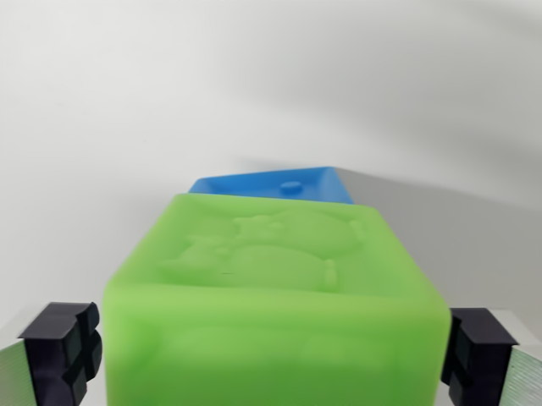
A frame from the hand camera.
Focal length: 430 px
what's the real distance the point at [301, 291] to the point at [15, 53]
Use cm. 14.0 cm.
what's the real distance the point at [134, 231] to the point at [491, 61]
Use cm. 14.4 cm.
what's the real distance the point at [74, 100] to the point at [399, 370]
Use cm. 14.0 cm.
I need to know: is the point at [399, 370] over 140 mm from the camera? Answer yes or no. No.
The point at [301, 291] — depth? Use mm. 72 mm.
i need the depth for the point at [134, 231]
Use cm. 16.8 cm.
